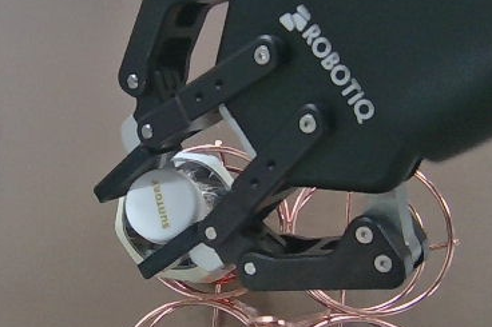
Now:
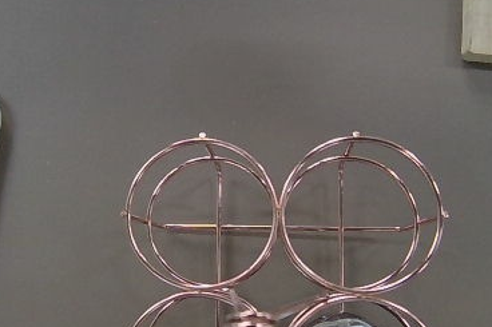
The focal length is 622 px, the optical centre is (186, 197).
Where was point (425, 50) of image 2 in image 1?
hidden
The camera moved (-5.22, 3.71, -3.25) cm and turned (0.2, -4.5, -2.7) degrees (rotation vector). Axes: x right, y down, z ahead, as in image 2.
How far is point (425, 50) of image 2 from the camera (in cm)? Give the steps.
In image 1: hidden, so can't triangulate
Depth ≈ 49.7 cm
